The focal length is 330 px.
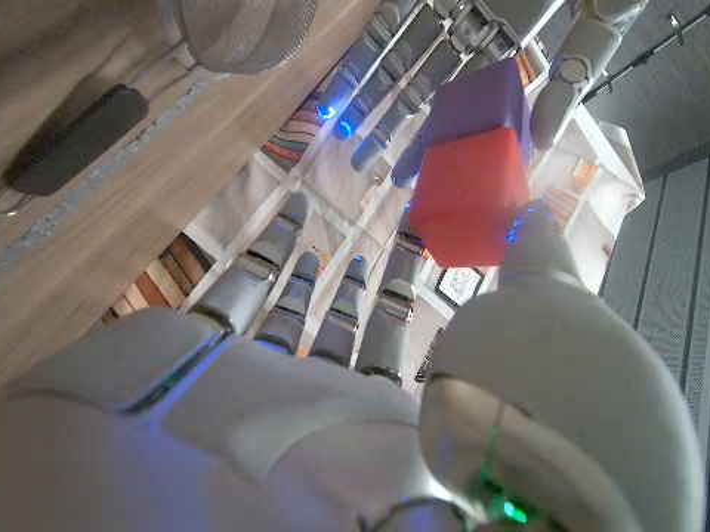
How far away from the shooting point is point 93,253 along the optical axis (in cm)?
34.4

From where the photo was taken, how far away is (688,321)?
132.5cm

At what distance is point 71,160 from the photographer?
0.715ft

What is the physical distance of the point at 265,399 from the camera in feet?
0.20

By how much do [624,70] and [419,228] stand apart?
1.98m

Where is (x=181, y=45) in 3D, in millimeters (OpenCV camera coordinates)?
(-105, -124, 211)

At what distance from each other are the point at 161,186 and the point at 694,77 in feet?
7.07

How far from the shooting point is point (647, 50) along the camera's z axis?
4.651ft

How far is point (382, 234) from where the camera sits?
64.1 centimetres

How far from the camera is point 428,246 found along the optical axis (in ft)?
0.47

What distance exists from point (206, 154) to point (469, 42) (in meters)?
0.34

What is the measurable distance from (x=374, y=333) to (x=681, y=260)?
2041 mm

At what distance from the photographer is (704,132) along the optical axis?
1.61 metres

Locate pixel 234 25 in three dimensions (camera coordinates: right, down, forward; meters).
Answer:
(-0.077, -0.143, 0.222)

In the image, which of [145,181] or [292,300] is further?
[145,181]

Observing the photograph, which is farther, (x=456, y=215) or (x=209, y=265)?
(x=209, y=265)

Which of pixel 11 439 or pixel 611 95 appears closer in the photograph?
pixel 11 439
